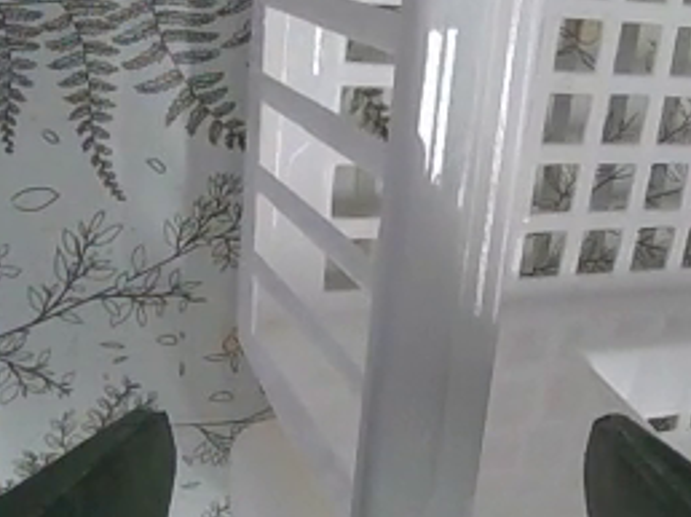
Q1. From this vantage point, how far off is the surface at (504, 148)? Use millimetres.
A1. About 123 millimetres.

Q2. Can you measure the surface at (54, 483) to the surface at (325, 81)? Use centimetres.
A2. About 13.2 centimetres apart.

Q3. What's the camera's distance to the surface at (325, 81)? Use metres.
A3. Close to 0.226 metres.

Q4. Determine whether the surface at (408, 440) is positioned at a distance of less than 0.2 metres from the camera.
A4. Yes

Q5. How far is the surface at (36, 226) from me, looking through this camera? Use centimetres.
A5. 25.1 centimetres from the camera.

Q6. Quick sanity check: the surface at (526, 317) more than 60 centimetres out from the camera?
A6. No

